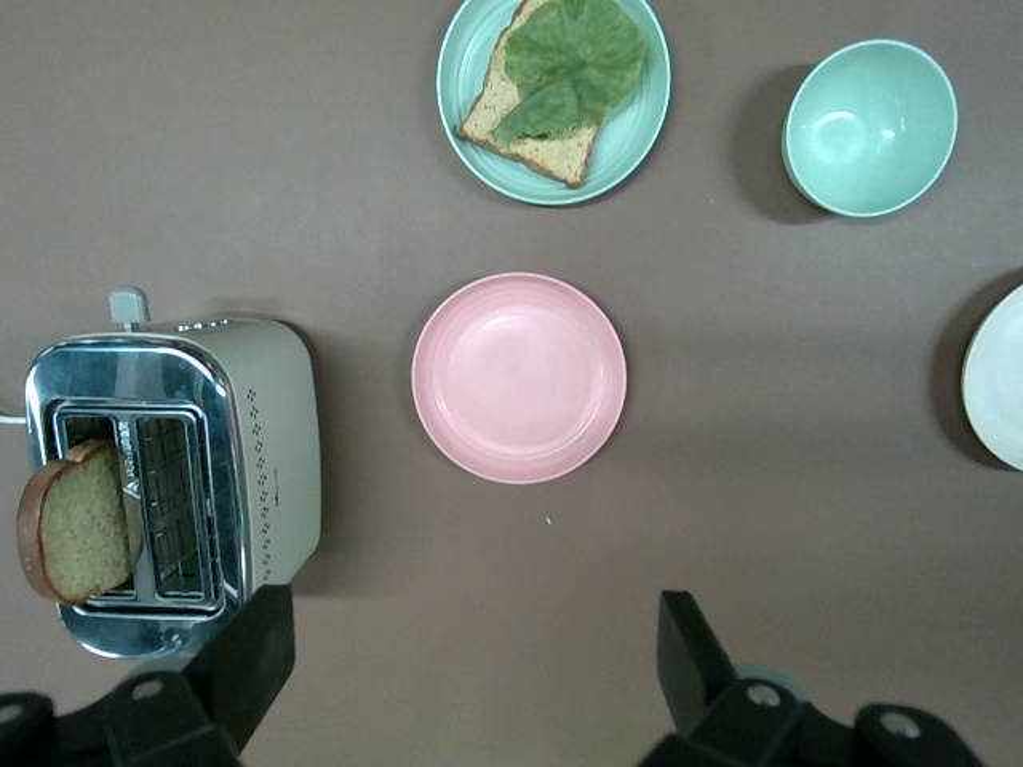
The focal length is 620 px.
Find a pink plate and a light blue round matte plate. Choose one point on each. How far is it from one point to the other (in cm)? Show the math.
Pink plate: at (520, 360), depth ≈ 59.0 cm
Light blue round matte plate: at (627, 136), depth ≈ 54.2 cm
Difference across the image ≈ 21.6 cm
Depth difference = 59.0 - 54.2 = 4.8 cm
Distance = √(difference across the image² + depth difference²) = √(21.6² + 4.8²) = 22.1 cm
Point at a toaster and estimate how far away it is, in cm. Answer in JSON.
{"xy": [203, 403], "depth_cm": 43.0}
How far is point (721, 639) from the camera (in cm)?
63.6
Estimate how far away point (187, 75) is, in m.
0.55
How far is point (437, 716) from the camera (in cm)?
66.6
